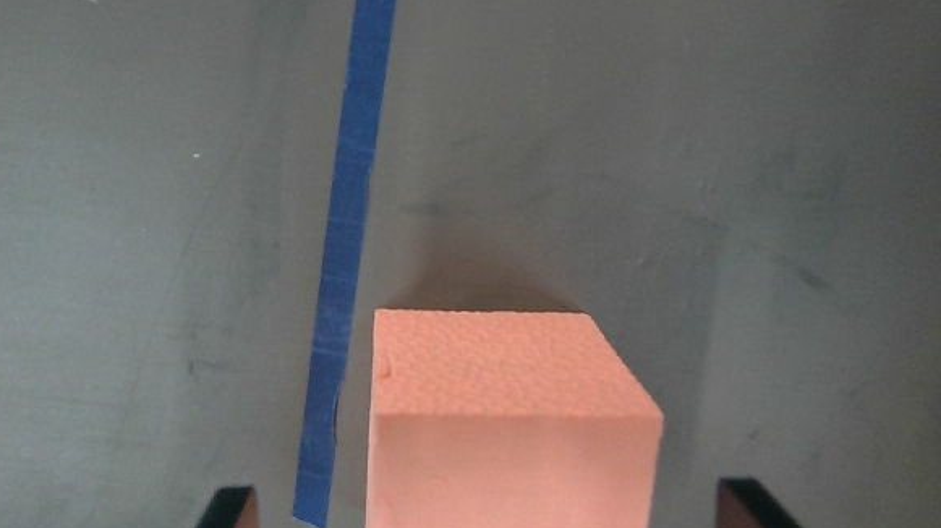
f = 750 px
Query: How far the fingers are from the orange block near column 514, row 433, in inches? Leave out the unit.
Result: 0.8
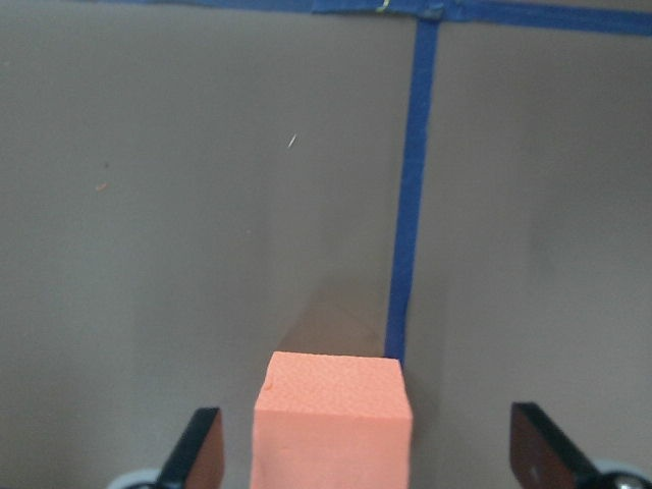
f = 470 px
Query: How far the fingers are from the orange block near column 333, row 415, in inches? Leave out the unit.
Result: 0.5
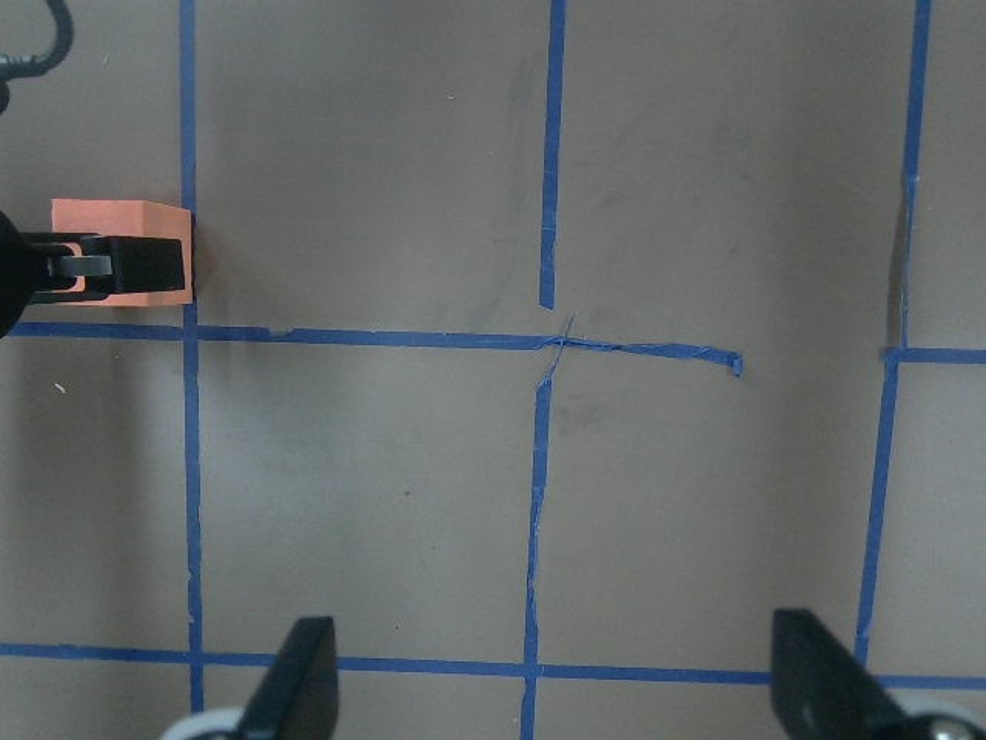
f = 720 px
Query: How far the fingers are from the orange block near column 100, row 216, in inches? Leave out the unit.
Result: 15.5
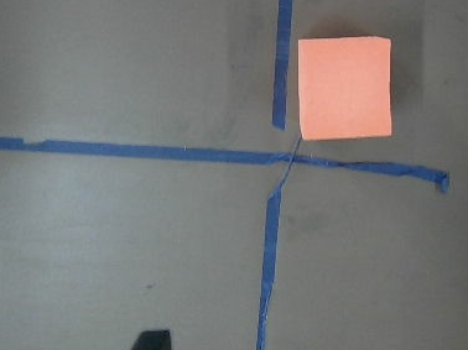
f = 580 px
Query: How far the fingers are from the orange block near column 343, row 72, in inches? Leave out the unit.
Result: 9.3
